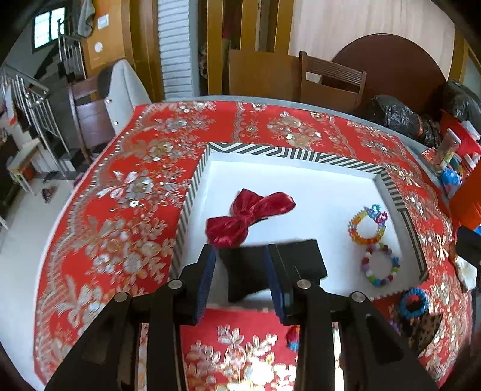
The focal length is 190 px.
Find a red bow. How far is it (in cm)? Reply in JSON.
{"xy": [226, 231], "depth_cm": 19.0}
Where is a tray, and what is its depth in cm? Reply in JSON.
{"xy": [329, 188], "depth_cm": 27.4}
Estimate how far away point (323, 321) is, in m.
0.053
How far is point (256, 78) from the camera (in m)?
0.795
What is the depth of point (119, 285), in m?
0.167
